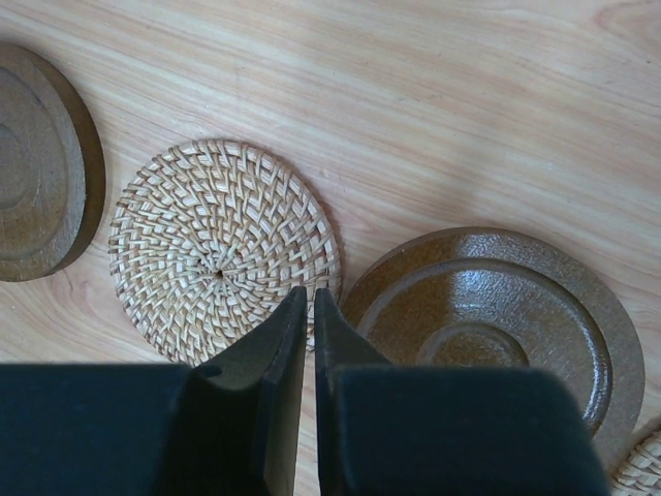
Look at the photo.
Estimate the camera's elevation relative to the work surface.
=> The camera is 0.151 metres above the work surface.
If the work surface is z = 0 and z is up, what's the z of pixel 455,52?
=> Measured up from the work surface, pixel 455,52 is at 0.000 metres.
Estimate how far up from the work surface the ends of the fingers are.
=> The tool tip's height over the work surface is 0.016 metres.
